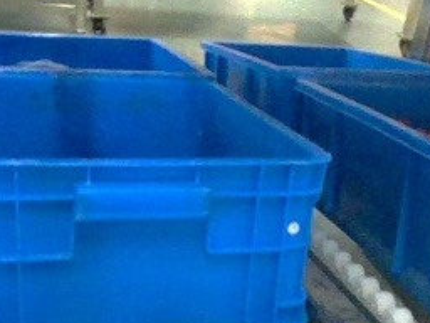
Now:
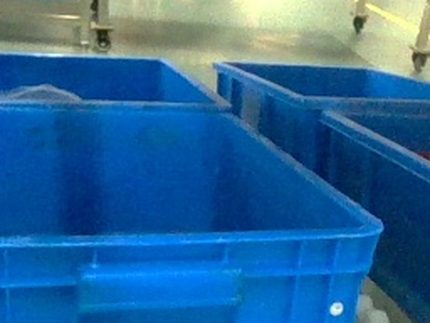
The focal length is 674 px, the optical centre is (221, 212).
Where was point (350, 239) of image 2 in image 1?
[302, 166]
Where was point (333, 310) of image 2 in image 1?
[290, 229]
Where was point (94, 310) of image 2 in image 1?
[89, 219]
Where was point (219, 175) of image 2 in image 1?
[202, 136]
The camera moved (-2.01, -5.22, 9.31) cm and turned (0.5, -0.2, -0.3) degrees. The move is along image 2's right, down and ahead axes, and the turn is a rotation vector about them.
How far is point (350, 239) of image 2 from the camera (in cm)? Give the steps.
Same point in image 1: (302, 166)
Lens distortion: small
Without the rotation = (302, 166) rotated by (-0.5, 0.2, 0.3) degrees = (305, 172)
Shift in y = 172 - 239 = -67 px
Pixels from centre = 172 - 212 = -40 px
Depth = (focal length * move down - pixels from centre * move ahead) / shift = (674 * (-5.22) - (-40) * 9.31) / (-67) = (-3518.28 - (-372.4)) / (-67) = -3145.88 / (-67) = 47.0 cm
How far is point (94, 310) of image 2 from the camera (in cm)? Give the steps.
Same point in image 1: (89, 219)
Lens distortion: small
Without the rotation = (89, 219) rotated by (-0.5, 0.2, 0.3) degrees = (91, 224)
Shift in y = 224 - 310 = -86 px
Pixels from centre = 224 - 212 = 12 px
Depth = (focal length * move down - pixels from centre * move ahead) / shift = (674 * (-5.22) - 12 * 9.31) / (-86) = (-3518.28 - 111.72) / (-86) = -3630 / (-86) = 42.2 cm
